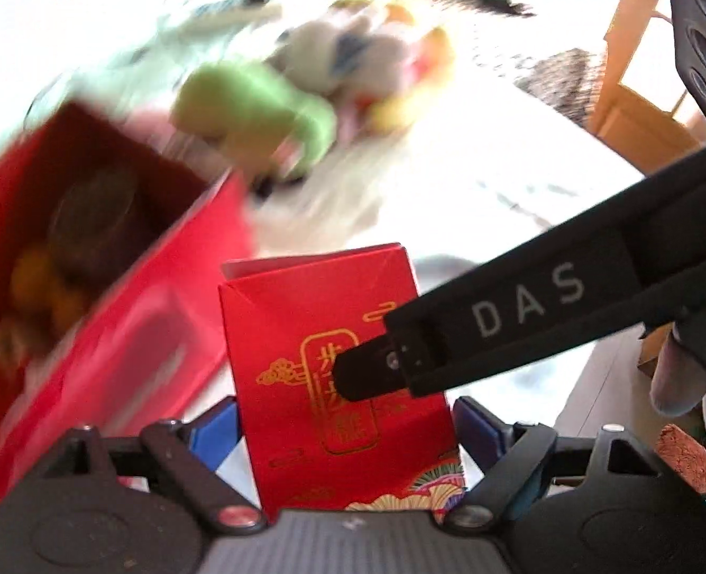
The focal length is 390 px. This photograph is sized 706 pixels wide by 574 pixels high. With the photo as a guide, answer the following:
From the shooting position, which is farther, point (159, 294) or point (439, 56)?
point (439, 56)

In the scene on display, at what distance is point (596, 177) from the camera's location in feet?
1.233

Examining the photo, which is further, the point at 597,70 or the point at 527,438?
the point at 597,70

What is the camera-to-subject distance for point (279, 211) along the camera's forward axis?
32.5cm

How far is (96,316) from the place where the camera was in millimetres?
132

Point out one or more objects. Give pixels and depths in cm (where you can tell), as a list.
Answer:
- cardboard box (285,324): 14.2 cm
- small red carton (324,325): 14.4 cm
- pale cloth-covered table (477,166): 36.4 cm
- large open red box (97,229)

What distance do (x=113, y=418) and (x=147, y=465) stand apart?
0.114 metres

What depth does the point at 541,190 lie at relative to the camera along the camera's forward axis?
0.354m

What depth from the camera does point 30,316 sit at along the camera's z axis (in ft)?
0.771

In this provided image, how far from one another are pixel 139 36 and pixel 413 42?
535 millimetres

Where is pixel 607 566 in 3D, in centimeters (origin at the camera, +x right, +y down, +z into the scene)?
(3.9, 4.2, 3.9)

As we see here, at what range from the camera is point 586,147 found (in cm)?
40.3

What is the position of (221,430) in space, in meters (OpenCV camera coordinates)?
(-0.044, 0.047, 0.120)

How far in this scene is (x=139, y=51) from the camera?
491 mm

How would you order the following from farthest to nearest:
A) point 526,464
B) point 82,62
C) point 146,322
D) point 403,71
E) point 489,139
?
point 82,62 > point 489,139 > point 403,71 > point 146,322 > point 526,464

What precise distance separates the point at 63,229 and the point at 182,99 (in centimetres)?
14.2

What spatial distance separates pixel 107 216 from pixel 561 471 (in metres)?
0.360

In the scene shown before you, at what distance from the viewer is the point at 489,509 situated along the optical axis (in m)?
0.059
